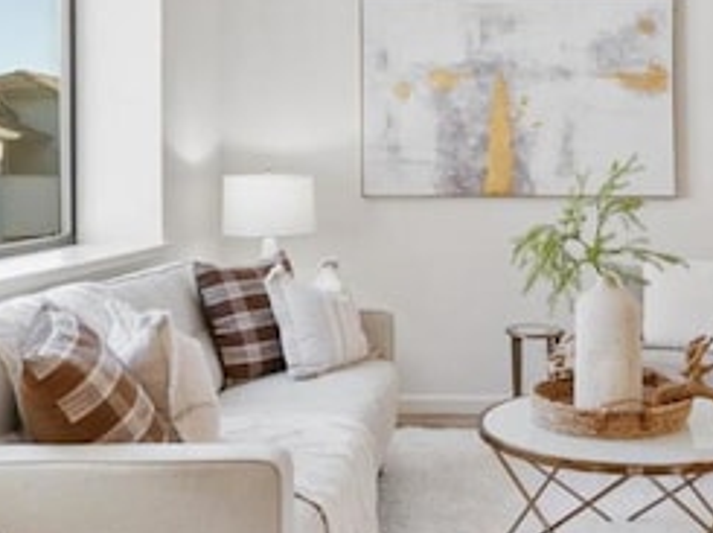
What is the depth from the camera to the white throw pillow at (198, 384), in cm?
243.6
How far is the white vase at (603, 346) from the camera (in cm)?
272.5
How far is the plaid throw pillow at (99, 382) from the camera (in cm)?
214.8
